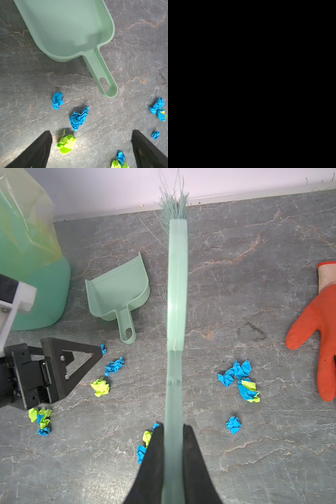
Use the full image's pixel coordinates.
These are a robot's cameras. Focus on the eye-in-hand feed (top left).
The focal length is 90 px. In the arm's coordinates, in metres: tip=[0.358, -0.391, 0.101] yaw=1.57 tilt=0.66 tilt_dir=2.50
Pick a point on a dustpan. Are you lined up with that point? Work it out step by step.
Dustpan: at (69, 29)
Where the gripper would land if lowered straight down: (69, 116)
Gap right in the picture ≈ 0.000 m
Gap up in the picture ≈ 0.145 m
Picture right, in the arm's axes = (cos(yaw), sin(yaw)) = (cos(1.57), sin(1.57)) = (0.001, 1.000)
Picture up, in the arm's axes = (-sin(yaw), cos(yaw)) = (-1.000, 0.001)
Move = gap right · picture right + gap up · picture up = 0.000 · (0.001, 1.000) + 0.145 · (-1.000, 0.001) = (-0.145, 0.000) m
Goal = tip + move = (0.358, -0.391) + (-0.145, 0.000) = (0.213, -0.391) m
Distance to move = √((-0.145)² + 0.000²) = 0.145 m
Lined up (within 0.02 m)? 0.145 ≥ 0.02, so no
